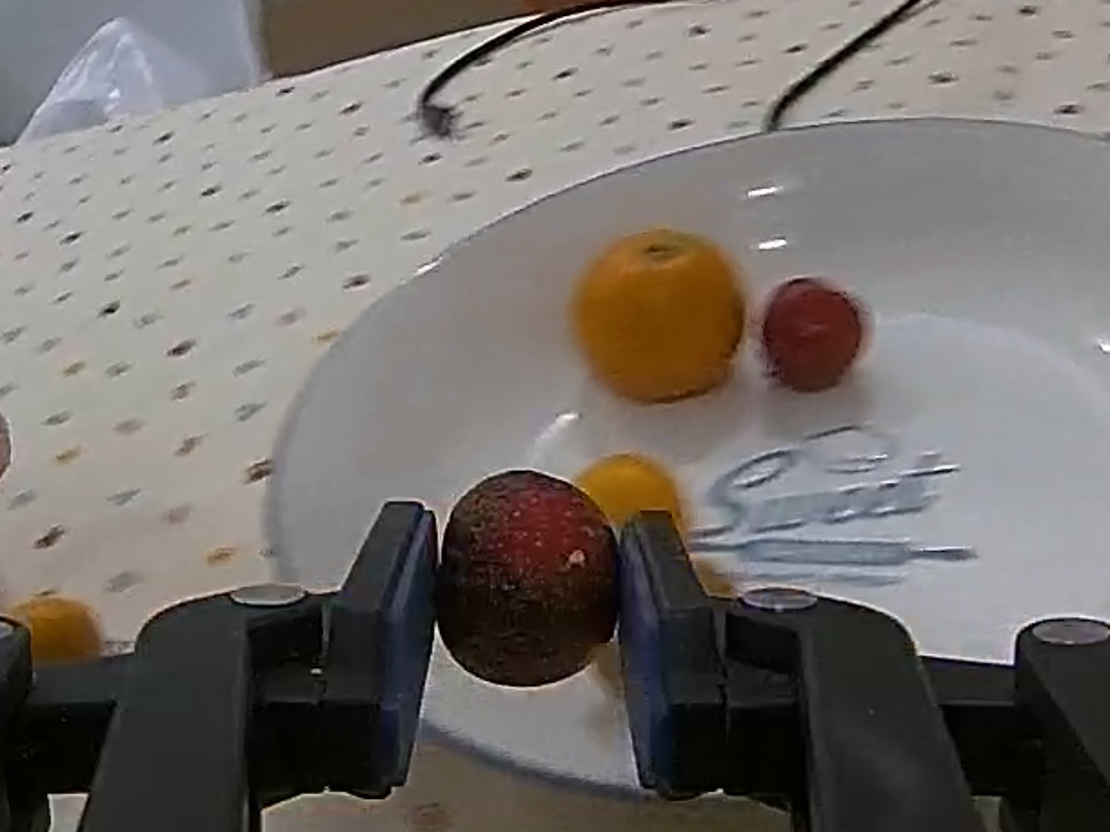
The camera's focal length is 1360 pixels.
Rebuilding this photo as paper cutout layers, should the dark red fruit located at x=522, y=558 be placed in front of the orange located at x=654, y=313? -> yes
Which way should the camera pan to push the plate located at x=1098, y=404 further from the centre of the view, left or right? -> left
